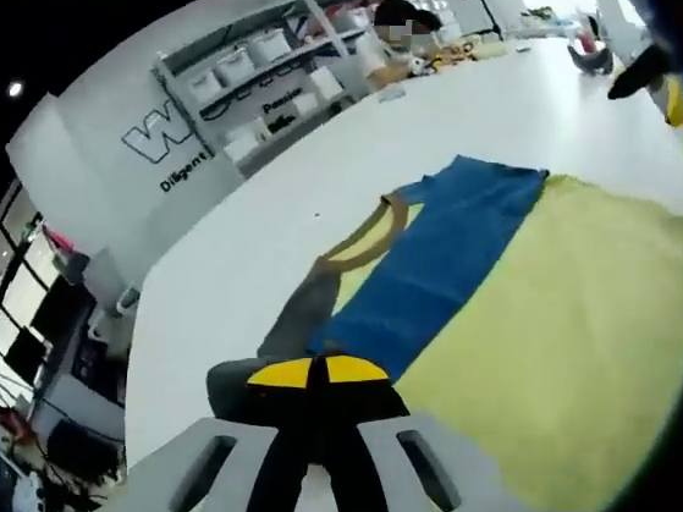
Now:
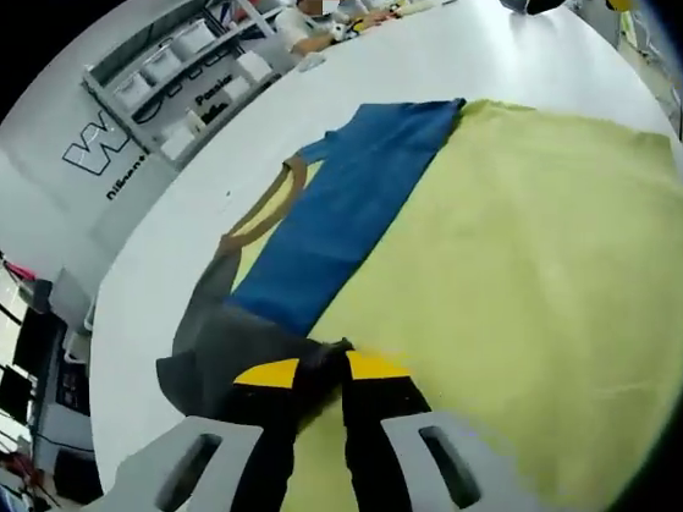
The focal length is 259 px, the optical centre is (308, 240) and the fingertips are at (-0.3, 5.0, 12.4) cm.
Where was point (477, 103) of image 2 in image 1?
[558, 176]
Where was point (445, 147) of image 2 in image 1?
[531, 213]
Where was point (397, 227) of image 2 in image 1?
[493, 279]
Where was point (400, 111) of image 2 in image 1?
[493, 171]
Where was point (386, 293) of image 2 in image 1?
[482, 335]
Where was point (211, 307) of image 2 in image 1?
[308, 326]
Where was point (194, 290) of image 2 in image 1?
[285, 306]
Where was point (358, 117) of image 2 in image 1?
[454, 168]
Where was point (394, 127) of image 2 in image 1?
[488, 186]
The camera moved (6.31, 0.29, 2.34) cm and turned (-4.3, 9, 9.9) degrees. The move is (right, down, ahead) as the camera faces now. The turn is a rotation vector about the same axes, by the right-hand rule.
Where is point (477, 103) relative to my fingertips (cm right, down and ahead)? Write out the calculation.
In image 1: (558, 176)
Lens distortion: too large to triangulate
Estimated depth ~ 18.3 cm
Right of the camera ~ 16.1 cm
Down from the camera ~ -13.1 cm
Offset = (right, down, depth) - fingertips = (16.1, -13.1, 18.3) - (-0.3, 5.0, 12.4) = (16.4, -18.1, 5.9) cm
Between the fingers? no
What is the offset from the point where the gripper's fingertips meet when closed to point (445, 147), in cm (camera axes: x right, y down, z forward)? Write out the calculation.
In image 1: (531, 213)
Lens distortion: too large to triangulate
Estimated depth ~ 18.4 cm
Right of the camera ~ 11.4 cm
Down from the camera ~ -7.7 cm
Offset = (right, down, depth) - fingertips = (11.4, -7.7, 18.4) - (-0.3, 5.0, 12.4) = (11.7, -12.7, 6.0) cm
Between the fingers? no
